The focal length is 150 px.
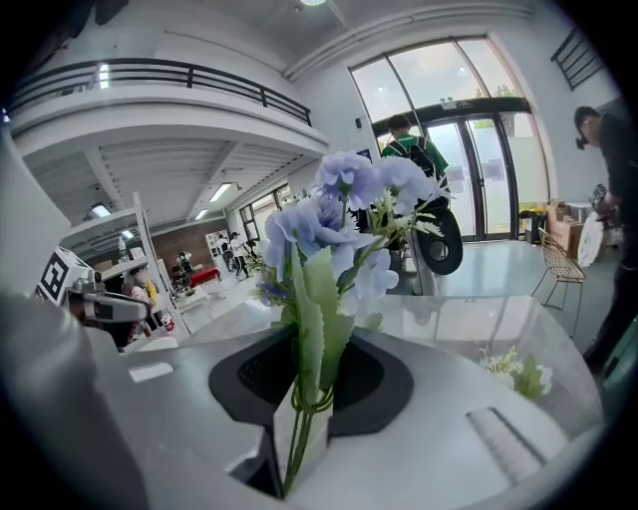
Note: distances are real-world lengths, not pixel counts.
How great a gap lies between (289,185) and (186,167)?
2486mm

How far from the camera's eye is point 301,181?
3660mm

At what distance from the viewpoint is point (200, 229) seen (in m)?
5.042

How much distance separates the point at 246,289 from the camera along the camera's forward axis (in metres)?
3.516

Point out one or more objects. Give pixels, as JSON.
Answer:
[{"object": "lavender flowers", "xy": [339, 215]}]

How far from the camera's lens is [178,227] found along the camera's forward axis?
443.4 centimetres

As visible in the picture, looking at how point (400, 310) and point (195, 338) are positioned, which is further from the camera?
point (195, 338)

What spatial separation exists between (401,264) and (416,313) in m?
2.159

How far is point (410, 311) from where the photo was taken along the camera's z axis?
382 millimetres

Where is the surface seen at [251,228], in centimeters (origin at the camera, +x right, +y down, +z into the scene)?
(-229.5, -75.5, 509.0)

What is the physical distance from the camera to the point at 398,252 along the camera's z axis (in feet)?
9.022

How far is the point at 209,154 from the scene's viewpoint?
1999 mm

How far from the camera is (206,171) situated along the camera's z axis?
2491mm

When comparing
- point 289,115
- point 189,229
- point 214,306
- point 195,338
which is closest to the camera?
point 195,338

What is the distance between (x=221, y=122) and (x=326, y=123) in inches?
96.14

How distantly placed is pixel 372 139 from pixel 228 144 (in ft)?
8.511

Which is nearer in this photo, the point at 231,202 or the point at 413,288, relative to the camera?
the point at 413,288

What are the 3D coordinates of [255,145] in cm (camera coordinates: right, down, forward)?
(-109.5, -188.2, 230.3)
